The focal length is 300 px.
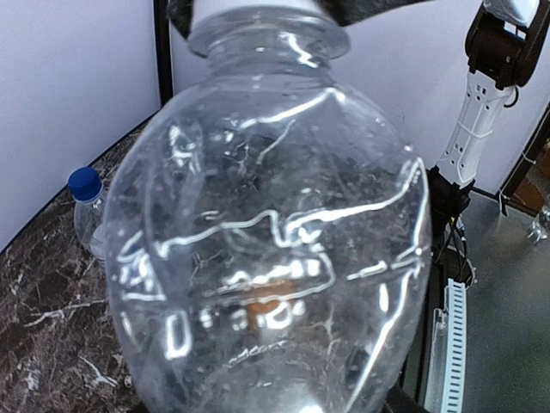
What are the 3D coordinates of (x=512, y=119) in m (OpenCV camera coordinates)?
(0.579, -0.209, 0.509)

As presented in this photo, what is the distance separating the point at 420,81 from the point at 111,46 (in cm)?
72.4

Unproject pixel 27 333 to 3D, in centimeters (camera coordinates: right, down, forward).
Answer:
(-37.3, 19.5, 32.3)

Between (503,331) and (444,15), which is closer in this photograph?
(503,331)

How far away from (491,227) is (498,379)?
0.37 meters

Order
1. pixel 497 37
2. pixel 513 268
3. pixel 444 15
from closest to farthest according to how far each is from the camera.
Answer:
pixel 497 37, pixel 444 15, pixel 513 268

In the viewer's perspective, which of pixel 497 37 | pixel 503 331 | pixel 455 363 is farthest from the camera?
pixel 503 331

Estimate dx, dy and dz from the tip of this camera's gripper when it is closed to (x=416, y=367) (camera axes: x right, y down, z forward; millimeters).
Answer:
(212, 177, 254)

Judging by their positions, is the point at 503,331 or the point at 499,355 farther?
the point at 503,331

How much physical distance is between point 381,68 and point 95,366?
77.1cm

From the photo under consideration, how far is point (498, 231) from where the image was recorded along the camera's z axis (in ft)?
1.83

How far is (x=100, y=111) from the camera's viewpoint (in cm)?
61.7

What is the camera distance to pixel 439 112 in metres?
0.59

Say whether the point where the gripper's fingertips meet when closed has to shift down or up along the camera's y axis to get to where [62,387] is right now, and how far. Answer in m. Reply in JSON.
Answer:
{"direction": "down", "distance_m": 0.192}

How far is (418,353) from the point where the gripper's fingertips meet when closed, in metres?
0.39

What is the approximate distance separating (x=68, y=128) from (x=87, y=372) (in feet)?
1.65

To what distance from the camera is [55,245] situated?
17.46 inches

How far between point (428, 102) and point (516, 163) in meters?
0.30

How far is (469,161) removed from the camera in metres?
0.38

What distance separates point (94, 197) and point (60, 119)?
1.405ft

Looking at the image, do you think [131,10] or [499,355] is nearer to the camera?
[499,355]

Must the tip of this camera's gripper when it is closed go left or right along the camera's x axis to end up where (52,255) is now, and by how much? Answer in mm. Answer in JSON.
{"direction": "left", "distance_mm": 389}

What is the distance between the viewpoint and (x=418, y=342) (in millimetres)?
375

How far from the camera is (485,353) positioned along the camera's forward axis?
354 mm

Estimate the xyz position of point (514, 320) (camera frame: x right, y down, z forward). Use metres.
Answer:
(0.466, 0.213, 0.394)

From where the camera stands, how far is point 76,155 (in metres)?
0.59

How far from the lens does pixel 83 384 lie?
294 mm
